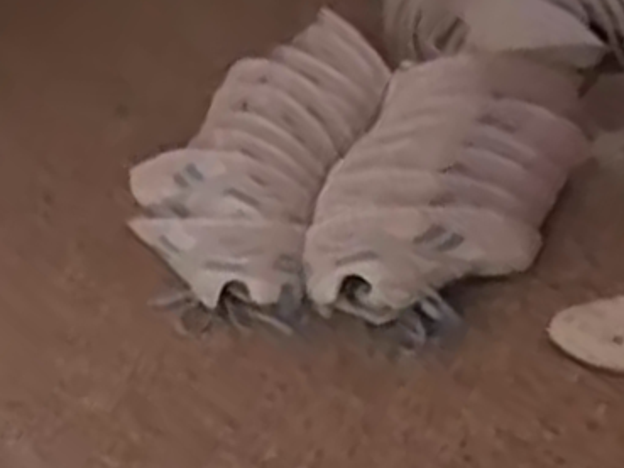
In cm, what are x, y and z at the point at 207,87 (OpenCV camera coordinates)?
(-13.0, -18.0, 162.5)

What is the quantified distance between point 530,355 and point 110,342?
420 millimetres

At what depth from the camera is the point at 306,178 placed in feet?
4.50

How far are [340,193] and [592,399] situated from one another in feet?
1.04

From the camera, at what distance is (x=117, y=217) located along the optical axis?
1.48 m

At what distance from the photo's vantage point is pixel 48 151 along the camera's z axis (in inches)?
64.19

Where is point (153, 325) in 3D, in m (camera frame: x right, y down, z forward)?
(-0.164, 0.094, 1.345)

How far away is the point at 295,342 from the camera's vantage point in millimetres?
1305

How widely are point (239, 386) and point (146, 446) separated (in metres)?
0.11

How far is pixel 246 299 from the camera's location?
131.4 centimetres

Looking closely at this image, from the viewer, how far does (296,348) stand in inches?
51.11

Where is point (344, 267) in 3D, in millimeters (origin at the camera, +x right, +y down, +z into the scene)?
(31, 33, 1282)

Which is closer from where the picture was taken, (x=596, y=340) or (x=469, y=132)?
(x=596, y=340)

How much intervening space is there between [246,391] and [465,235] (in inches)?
10.32

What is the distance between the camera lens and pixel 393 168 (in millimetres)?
1315

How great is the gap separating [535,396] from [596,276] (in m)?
0.20

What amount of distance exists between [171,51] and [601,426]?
2.545 feet

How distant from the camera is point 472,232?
1.30 meters

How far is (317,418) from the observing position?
1228mm
